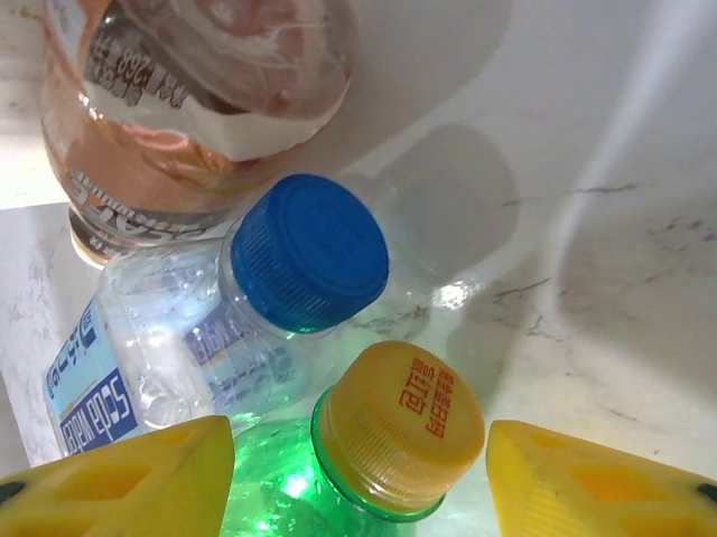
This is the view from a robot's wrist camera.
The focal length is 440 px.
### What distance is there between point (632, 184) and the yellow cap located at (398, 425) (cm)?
6.2 centimeters

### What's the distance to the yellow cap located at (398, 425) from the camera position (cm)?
8.2 centimeters

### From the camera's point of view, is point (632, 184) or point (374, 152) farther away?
point (374, 152)

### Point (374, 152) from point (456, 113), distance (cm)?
2.5 centimeters

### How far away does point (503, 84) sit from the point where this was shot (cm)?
9.2 centimeters

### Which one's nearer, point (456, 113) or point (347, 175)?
point (456, 113)

